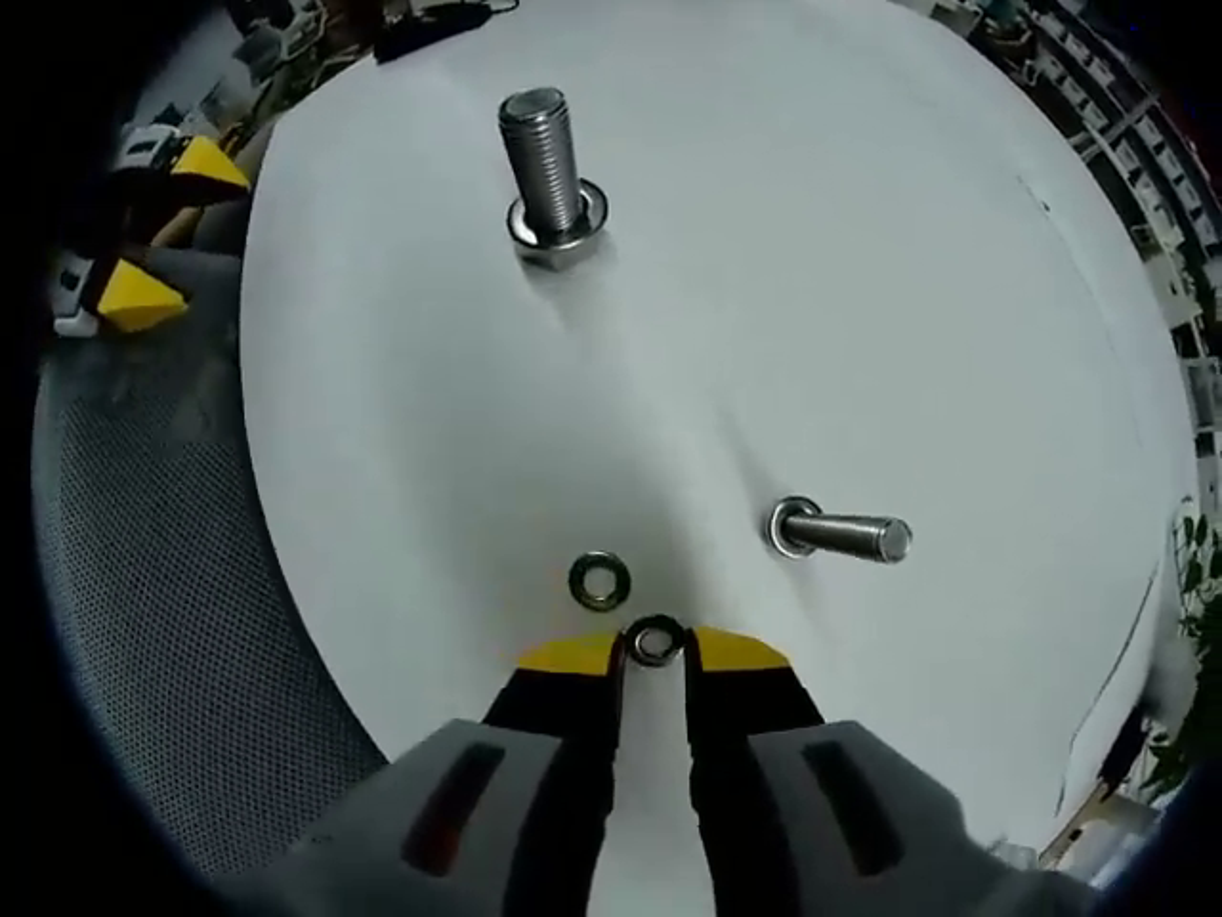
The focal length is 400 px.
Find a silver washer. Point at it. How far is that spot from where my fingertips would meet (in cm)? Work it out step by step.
Where the fingertips would meet: at (667, 621), depth ~ 12.8 cm
Silver washer: at (598, 579), depth ~ 12.4 cm
Forward = object depth - fingertip depth = 12.4 - 12.8 = -0.4 cm
Right of the fingertips ~ -2.2 cm
Down from the fingertips ~ -1.6 cm
Total distance = sqrt(forward**2 + right**2 + down**2) = sqrt((-0.4)**2 + (-2.2)**2 + (-1.6)**2) = 2.7 cm
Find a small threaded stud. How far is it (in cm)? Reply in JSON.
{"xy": [841, 530], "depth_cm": 8.6}
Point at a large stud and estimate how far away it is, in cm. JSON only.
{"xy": [543, 182], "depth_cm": 9.8}
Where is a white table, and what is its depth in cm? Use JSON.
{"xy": [860, 249], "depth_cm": 14.0}
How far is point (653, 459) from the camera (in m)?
0.129
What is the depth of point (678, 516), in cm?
12.7
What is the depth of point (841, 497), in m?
0.128
